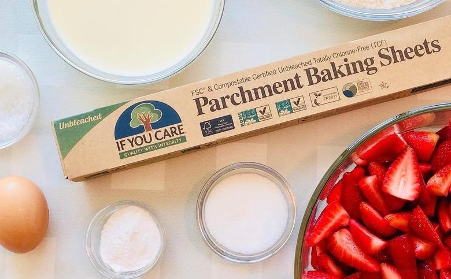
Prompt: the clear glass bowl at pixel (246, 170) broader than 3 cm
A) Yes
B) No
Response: A)

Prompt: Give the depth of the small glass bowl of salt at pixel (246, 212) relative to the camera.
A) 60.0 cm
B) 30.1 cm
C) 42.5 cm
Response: A)

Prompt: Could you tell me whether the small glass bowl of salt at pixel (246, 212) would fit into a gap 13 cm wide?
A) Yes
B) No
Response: A)

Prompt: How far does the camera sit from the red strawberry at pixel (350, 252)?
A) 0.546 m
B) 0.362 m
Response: A)

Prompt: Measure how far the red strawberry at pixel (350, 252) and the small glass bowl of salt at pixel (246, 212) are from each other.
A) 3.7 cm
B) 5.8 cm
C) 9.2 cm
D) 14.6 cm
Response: C)

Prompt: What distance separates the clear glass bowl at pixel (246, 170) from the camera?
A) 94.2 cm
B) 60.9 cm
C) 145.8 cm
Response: B)

